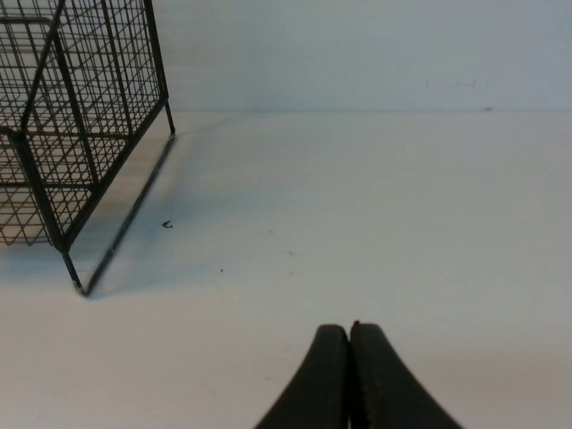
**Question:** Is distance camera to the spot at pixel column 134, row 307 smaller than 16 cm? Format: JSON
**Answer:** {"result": false}

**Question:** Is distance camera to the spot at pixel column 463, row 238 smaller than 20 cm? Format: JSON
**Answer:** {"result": false}

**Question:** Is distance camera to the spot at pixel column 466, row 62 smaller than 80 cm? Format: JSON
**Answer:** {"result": true}

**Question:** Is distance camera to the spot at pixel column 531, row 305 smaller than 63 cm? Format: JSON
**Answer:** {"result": true}

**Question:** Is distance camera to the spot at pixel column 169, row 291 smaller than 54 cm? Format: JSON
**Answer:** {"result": true}

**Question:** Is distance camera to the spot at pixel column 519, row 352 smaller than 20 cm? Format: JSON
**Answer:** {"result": false}

